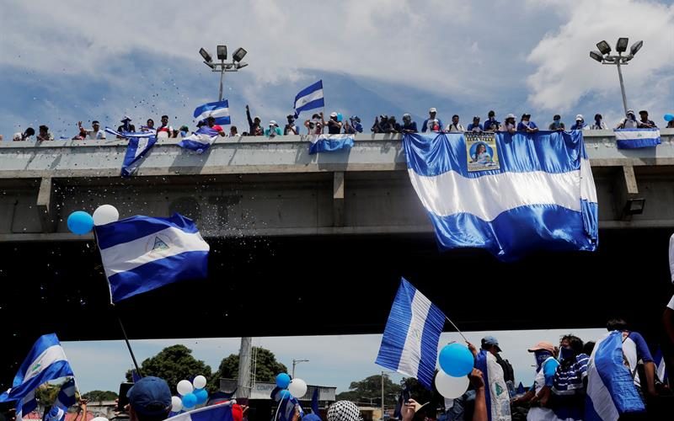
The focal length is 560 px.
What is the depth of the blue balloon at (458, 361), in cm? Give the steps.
Endpoints: (437, 359), (474, 359)
Actual size ≈ 27.4 cm
Apparent size = 474 − 437 = 37 px
Depth = focal length × actual size ÷ apparent size = 560 × 27.4 ÷ 37 = 414.7 cm
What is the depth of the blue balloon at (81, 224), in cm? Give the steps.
Endpoints: (66, 222), (93, 222)
Actual size ≈ 32.0 cm
Apparent size = 93 − 66 = 27 px
Depth = focal length × actual size ÷ apparent size = 560 × 32.0 ÷ 27 = 663.7 cm
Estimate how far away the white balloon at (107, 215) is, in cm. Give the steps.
Endpoints: (92, 215), (119, 215)
Actual size ≈ 31.9 cm
Apparent size = 119 − 92 = 27 px
Depth = focal length × actual size ÷ apparent size = 560 × 31.9 ÷ 27 = 661.6 cm
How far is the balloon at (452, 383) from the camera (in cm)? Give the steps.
Endpoints: (434, 378), (468, 386)
Actual size ≈ 27.7 cm
Apparent size = √((468 − 434)² + (386 − 378)²) = 35 px
Depth = focal length × actual size ÷ apparent size = 560 × 27.7 ÷ 35 = 443.2 cm
